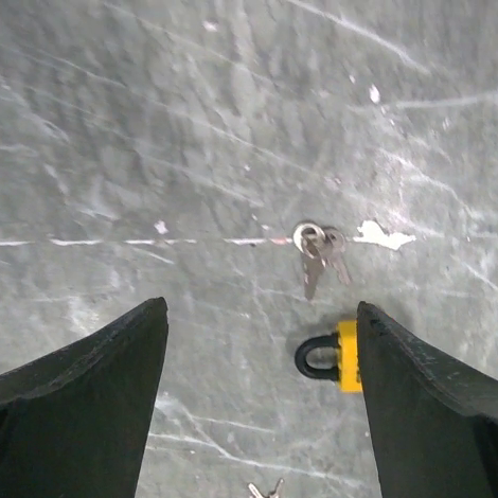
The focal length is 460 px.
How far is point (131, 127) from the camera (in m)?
0.247
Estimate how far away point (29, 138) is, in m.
0.243
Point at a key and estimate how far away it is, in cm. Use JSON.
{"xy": [333, 235], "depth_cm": 27.7}
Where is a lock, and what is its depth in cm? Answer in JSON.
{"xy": [342, 373], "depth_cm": 28.8}
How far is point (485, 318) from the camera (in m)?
0.313
